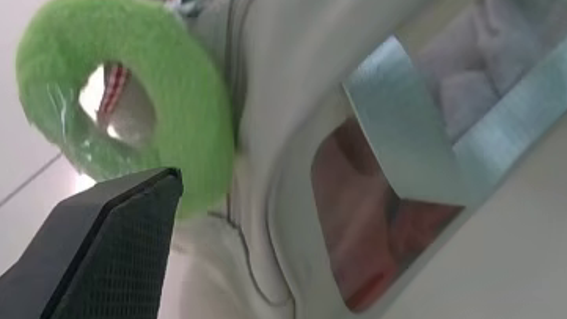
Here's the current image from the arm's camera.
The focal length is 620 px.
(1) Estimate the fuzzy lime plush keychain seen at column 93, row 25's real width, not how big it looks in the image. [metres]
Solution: 0.075 metres, roughly.
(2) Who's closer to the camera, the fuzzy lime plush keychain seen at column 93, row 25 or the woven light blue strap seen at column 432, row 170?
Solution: The fuzzy lime plush keychain, it seems.
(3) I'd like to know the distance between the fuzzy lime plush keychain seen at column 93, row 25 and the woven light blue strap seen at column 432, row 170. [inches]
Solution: ~4.7 inches
